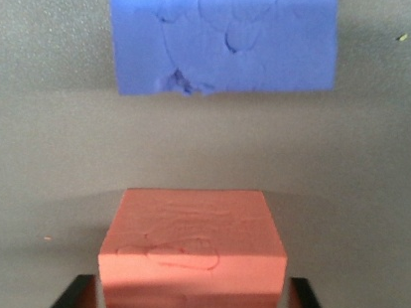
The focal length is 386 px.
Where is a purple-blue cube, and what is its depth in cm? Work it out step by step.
Pixel: (221, 2)
Edges: (109, 5), (336, 5)
Apparent size = 336 − 109 = 227 px
True size ≈ 6.0 cm
Distance = focal length × true size ÷ apparent size = 386 × 6.0 ÷ 227 = 10.2 cm
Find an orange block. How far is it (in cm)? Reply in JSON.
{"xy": [193, 255], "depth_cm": 12.4}
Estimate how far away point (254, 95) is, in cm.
16.7
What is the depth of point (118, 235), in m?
0.13
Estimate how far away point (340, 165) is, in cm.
17.9
